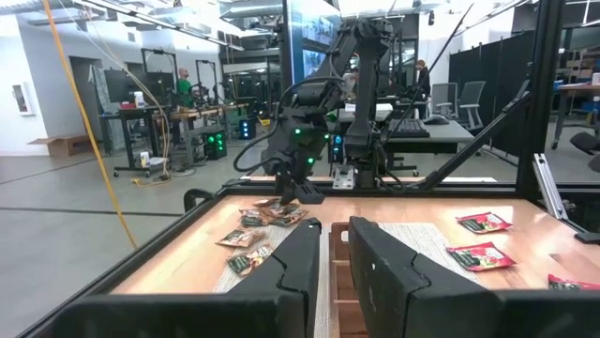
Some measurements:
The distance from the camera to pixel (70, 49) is 5.064 m.
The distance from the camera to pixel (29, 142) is 5.559 m.
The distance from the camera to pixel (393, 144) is 1.170 m.
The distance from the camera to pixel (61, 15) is 4.889 m.
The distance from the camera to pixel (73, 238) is 2.615 m.
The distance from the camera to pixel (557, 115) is 4.867 m.
